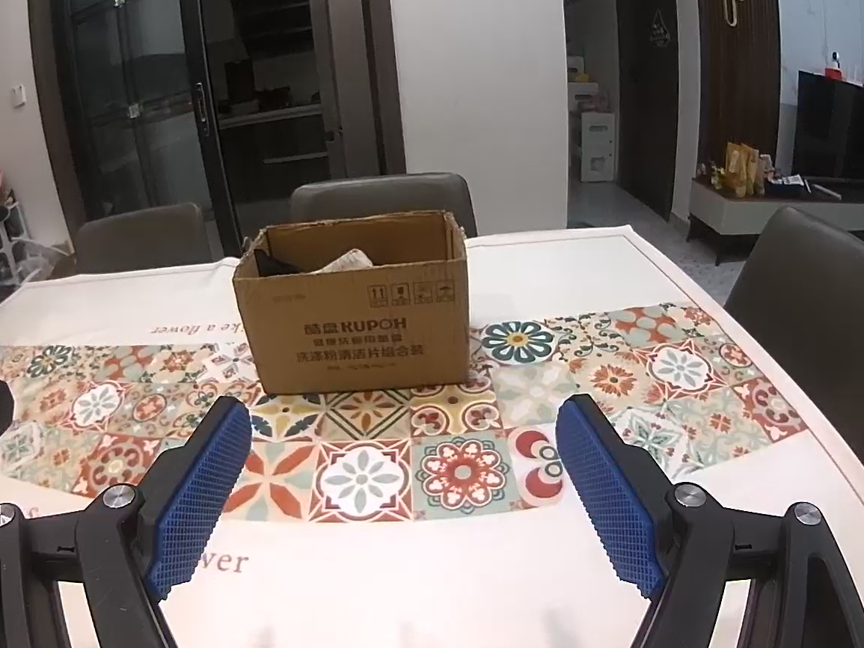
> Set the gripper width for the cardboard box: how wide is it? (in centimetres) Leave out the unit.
22.7
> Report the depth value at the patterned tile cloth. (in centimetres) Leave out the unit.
41.0
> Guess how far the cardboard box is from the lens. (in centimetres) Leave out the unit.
45.4
